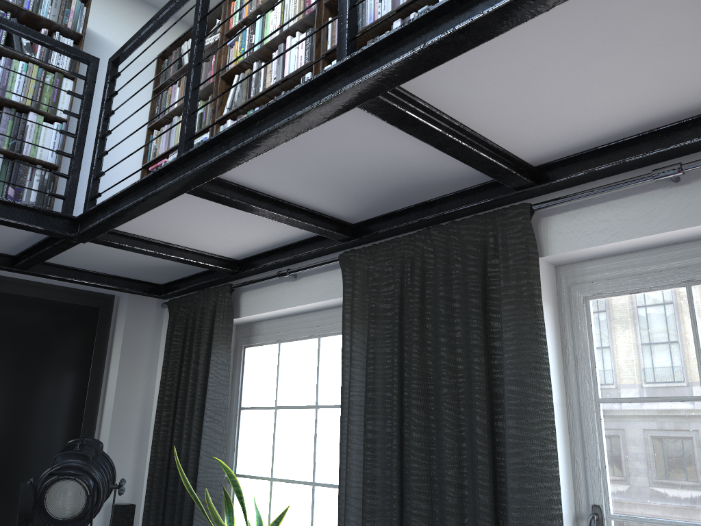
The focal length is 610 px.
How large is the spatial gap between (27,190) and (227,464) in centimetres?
184

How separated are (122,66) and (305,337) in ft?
7.78

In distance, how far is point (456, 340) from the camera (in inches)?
84.0

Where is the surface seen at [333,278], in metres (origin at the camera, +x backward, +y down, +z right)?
(-2.83, 0.19, -0.08)

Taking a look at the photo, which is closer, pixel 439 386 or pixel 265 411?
pixel 439 386

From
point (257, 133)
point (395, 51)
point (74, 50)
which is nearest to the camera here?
point (395, 51)

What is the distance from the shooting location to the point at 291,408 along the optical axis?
3.02 m

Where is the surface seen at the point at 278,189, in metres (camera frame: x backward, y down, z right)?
(-2.33, -0.19, -0.28)

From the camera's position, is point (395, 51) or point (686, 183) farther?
point (686, 183)

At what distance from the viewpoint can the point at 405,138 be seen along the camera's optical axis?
1909 millimetres

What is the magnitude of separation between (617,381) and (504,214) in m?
0.65

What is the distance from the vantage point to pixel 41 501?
2.53 m

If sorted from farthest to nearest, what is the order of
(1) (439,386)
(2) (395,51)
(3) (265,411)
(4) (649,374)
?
(3) (265,411) → (1) (439,386) → (4) (649,374) → (2) (395,51)

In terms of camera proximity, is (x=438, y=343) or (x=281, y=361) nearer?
(x=438, y=343)

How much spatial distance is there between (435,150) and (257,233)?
1153 millimetres

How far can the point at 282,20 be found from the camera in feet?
10.5

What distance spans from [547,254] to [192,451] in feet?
6.80

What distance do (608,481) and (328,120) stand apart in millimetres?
1392

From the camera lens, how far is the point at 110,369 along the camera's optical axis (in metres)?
3.75

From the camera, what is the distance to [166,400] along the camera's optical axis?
343 cm

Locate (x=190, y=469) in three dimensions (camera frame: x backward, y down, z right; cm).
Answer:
(-306, 117, -81)

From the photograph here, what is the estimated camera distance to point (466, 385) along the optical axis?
6.76ft

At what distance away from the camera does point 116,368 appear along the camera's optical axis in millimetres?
3693
